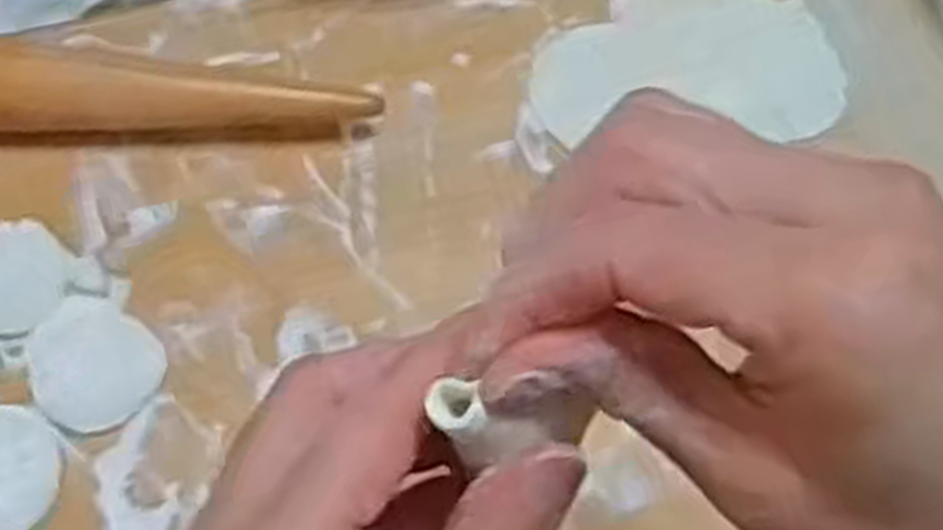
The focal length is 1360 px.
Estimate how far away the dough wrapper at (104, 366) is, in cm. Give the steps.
Edge pixels: (45, 416), (144, 324)
Physical size ≈ 4.4 cm
Size in the image = √((144 − 45)² + (416 − 324)²) = 135 px
Depth = focal length × physical size ÷ size in the image = 1360 × 4.4 ÷ 135 = 44.3 cm
